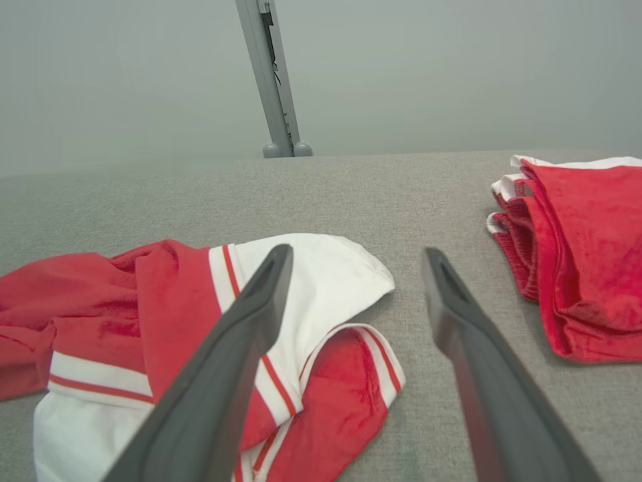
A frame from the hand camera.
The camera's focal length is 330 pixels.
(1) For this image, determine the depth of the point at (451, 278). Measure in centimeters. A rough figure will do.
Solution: Approximately 9 cm
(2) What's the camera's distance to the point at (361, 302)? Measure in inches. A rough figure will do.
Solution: Approximately 8 in
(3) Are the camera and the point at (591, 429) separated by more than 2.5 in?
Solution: Yes
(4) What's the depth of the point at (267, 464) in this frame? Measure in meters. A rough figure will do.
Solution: Approximately 0.16 m
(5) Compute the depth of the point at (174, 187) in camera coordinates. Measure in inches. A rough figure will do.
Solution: Approximately 15 in
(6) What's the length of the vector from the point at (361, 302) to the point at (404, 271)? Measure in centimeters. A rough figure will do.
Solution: Approximately 6 cm
